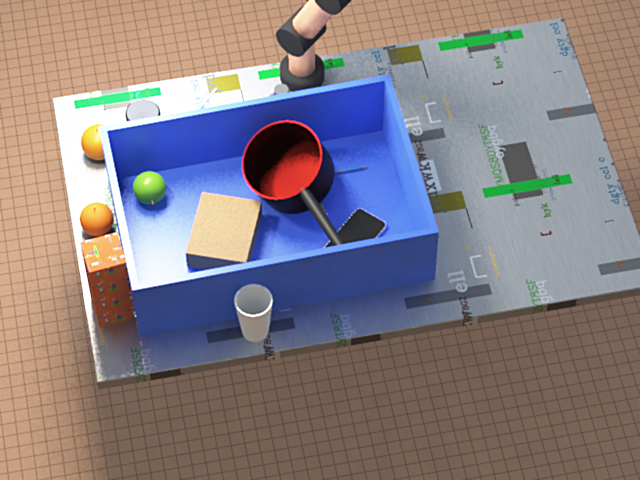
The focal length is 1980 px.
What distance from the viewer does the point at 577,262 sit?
156.84 inches

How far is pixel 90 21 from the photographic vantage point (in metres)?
5.15

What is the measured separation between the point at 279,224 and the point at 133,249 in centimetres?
30.1

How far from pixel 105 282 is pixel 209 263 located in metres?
0.26

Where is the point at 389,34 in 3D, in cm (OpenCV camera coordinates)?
(18.0, -53.2, 511.9)

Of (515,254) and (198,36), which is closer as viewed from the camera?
(515,254)

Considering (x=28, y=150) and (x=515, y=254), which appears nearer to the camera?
(x=515, y=254)

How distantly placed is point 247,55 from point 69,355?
3.209 ft

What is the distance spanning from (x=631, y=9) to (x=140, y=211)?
170.7cm

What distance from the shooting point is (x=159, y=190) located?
4024mm

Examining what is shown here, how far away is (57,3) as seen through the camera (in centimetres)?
518.5

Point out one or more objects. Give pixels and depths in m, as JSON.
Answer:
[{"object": "cup", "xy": [254, 311], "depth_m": 3.886}]

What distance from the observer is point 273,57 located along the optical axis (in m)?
5.08

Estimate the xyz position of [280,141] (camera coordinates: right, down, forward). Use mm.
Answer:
(-82, -203, 4083)

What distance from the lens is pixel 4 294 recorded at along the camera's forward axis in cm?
467.7

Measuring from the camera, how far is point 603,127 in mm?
4945

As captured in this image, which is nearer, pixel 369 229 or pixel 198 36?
pixel 369 229

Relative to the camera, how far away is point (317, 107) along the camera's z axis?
13.306 feet
